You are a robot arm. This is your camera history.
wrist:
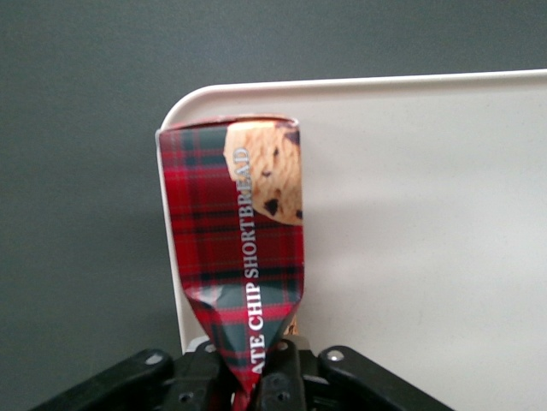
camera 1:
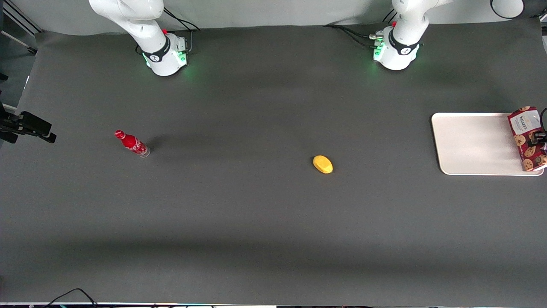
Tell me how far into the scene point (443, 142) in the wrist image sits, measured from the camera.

It's 18.8 centimeters away.

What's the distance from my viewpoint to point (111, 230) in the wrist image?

19.2 centimeters, roughly.

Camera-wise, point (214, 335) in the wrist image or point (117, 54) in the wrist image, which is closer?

Looks like point (214, 335) in the wrist image.

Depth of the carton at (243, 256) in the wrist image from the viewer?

I'd estimate 10.8 centimeters.

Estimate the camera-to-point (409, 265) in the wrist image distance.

Somewhere near 20.0 centimeters.

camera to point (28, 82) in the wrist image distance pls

17.7 centimeters.

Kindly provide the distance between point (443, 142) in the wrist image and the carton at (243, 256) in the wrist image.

About 14.4 centimeters apart.

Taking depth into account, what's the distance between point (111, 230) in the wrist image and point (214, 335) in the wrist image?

About 11.7 centimeters apart.

